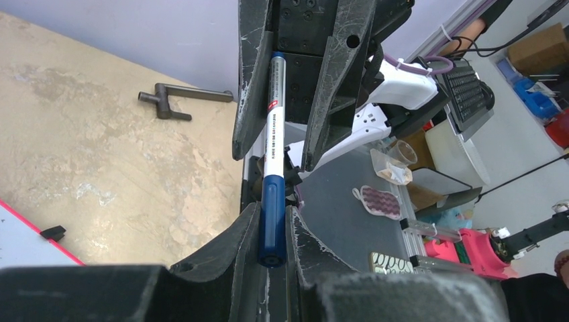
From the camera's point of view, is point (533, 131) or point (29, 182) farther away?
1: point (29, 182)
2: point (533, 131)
2: point (533, 131)
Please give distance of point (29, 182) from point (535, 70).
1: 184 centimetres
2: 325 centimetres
2: 325 centimetres
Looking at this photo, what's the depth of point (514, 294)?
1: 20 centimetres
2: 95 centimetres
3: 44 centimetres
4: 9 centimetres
2: 95 centimetres
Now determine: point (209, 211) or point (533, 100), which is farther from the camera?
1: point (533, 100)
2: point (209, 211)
1: point (533, 100)
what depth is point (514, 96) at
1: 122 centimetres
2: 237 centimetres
2: 237 centimetres
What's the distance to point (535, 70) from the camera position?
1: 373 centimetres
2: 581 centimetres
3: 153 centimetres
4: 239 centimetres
4: 239 centimetres
